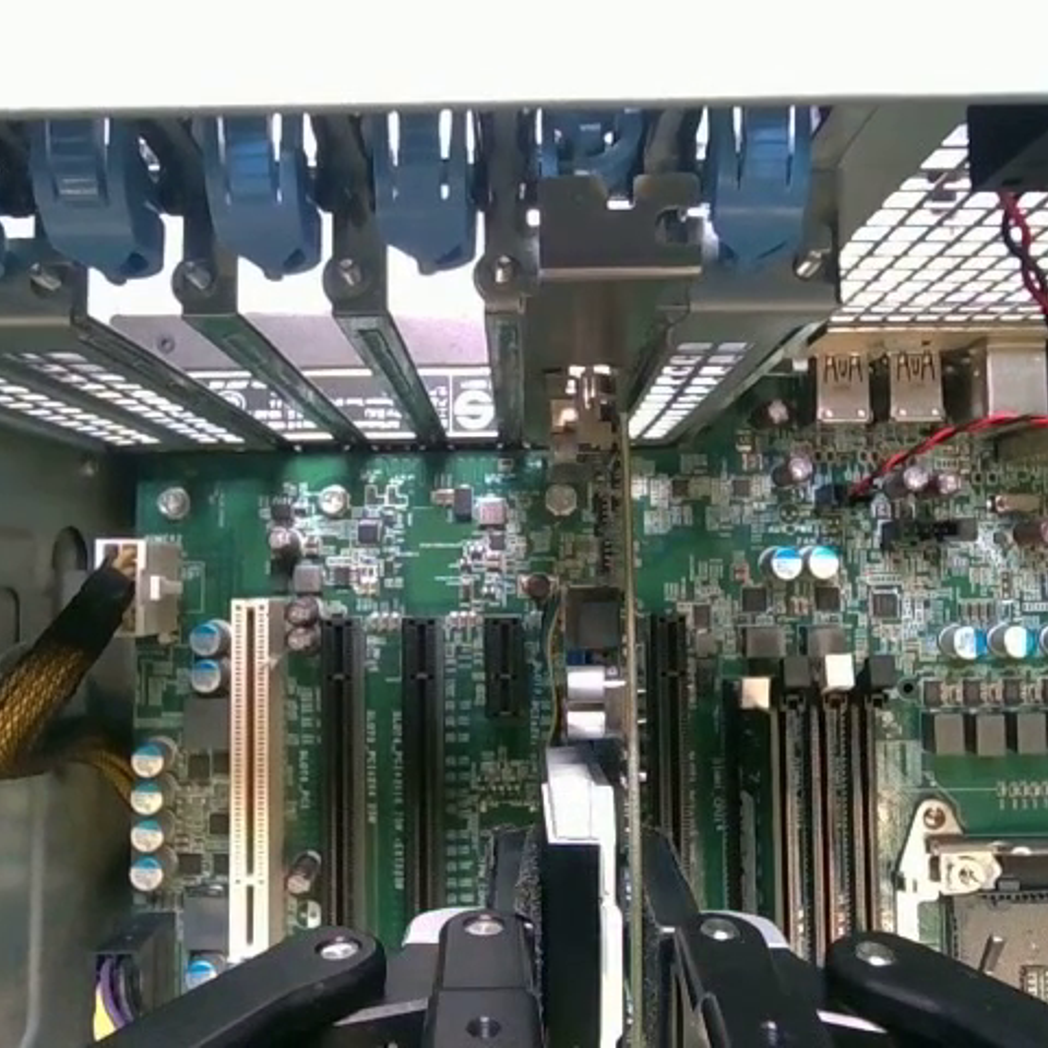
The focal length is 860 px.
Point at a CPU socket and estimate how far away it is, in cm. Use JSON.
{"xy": [1040, 931], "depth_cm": 21.3}
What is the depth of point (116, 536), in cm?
22.7
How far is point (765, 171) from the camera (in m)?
0.100
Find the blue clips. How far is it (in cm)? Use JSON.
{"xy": [429, 175], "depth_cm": 10.1}
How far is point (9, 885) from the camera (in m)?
0.179
